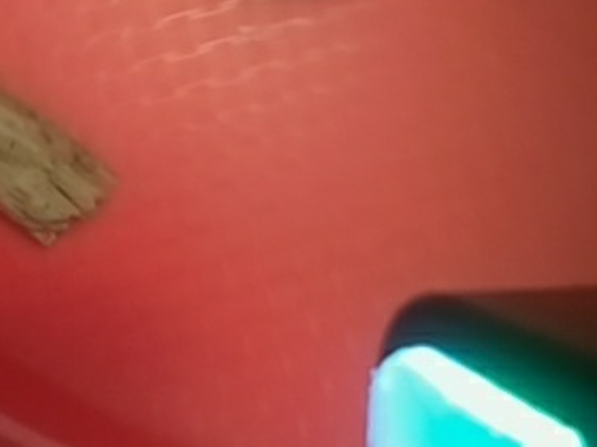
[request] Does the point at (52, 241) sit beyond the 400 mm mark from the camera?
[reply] no
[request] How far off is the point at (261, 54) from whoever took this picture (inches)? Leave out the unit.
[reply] 7.6
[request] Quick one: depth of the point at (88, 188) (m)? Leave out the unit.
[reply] 0.177
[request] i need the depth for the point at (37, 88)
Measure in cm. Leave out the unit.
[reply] 17.3
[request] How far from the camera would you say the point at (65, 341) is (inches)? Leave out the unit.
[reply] 7.1
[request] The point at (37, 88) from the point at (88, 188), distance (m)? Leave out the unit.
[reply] 0.030
